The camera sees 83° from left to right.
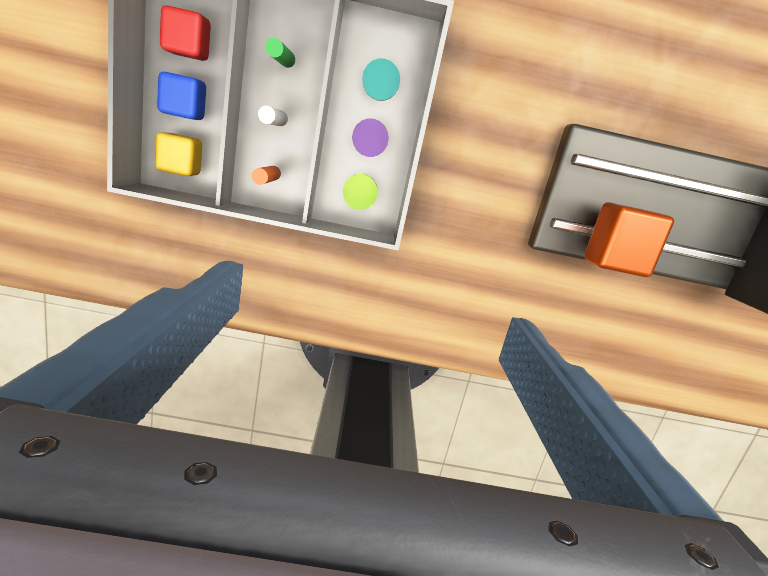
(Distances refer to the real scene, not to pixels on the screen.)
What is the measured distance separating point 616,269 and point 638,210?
52mm

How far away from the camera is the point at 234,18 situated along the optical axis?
34.8 centimetres

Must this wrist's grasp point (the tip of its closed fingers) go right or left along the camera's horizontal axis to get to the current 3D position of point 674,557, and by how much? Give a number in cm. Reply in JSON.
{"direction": "right", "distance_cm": 5.1}

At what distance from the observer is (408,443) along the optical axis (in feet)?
2.975

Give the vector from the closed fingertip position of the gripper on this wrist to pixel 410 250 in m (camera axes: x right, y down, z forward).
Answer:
(0.031, -0.051, 0.235)

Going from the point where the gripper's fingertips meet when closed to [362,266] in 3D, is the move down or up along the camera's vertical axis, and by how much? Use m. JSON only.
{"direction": "up", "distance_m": 0.035}

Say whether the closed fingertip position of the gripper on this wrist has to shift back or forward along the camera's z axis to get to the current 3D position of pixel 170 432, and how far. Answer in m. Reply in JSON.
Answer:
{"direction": "back", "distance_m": 0.135}

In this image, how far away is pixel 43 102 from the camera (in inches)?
15.76

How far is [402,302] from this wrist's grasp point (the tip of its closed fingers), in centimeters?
25.5

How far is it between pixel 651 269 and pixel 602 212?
6.4 cm

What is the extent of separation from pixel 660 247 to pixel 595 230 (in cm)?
5.2

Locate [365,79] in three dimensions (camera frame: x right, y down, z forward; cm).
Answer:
(-1.6, -18.5, 38.2)

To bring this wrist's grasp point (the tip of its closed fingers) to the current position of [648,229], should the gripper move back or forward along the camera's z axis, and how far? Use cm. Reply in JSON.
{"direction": "forward", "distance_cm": 15.3}

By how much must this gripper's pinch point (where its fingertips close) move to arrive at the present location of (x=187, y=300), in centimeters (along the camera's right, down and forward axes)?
(-6.4, -0.8, -5.8)

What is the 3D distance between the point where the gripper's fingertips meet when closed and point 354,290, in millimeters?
251

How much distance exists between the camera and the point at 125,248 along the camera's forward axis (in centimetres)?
44.4

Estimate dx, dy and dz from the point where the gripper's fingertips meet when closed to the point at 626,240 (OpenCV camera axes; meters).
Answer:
(0.209, -0.052, 0.156)

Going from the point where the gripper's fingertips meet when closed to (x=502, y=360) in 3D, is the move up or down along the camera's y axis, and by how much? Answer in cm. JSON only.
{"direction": "down", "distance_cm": 2.2}

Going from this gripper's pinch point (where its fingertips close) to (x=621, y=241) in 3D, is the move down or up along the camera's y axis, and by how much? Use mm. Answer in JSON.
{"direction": "up", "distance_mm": 52}

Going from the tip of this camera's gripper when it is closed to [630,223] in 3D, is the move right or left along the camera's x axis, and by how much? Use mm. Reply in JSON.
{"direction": "right", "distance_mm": 209}
